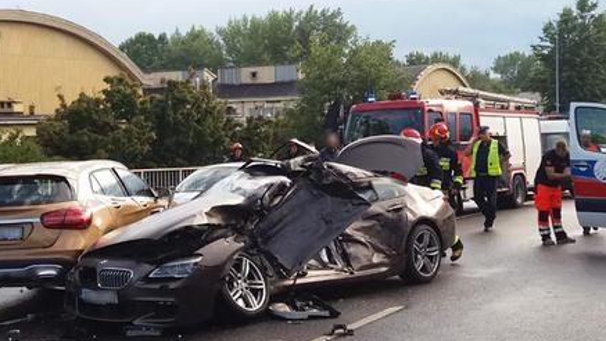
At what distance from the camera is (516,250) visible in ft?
40.2

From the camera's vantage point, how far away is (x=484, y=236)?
14052 millimetres

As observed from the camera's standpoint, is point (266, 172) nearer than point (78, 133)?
Yes

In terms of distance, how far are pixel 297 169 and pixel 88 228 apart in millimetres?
2132

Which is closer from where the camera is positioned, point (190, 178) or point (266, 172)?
point (266, 172)

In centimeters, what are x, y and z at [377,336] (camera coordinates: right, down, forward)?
(63, 139, 733)

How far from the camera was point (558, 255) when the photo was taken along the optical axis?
1157 centimetres

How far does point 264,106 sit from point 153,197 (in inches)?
2267

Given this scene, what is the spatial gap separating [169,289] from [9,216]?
85.9 inches

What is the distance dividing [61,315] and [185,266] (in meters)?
2.11

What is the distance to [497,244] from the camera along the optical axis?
1294 cm

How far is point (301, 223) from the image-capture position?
8422 millimetres

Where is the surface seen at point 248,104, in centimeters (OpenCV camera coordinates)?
(-425, -520, 6935)

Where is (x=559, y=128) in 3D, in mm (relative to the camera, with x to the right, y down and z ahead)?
(7443, -1227, 24976)

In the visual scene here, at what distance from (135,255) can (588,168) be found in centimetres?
721

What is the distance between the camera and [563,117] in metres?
27.3

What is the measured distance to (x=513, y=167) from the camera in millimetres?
20570

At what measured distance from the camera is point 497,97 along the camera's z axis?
22.0 meters

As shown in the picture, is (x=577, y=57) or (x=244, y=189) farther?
(x=577, y=57)

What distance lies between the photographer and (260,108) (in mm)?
67537

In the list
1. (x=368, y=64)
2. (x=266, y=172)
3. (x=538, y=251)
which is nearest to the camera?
(x=266, y=172)

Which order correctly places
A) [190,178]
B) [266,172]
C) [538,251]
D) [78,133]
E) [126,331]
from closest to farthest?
[126,331], [266,172], [538,251], [190,178], [78,133]

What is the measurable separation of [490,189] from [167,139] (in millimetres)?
13911
